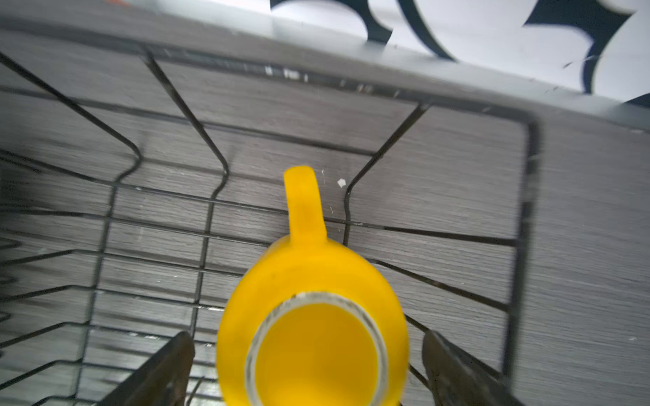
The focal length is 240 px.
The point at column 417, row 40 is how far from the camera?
24.0 centimetres
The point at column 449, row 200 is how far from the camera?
22.9 centimetres
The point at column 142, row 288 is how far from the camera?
18.2 centimetres
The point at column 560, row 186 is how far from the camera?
24.5 centimetres
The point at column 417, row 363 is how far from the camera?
21.6 centimetres
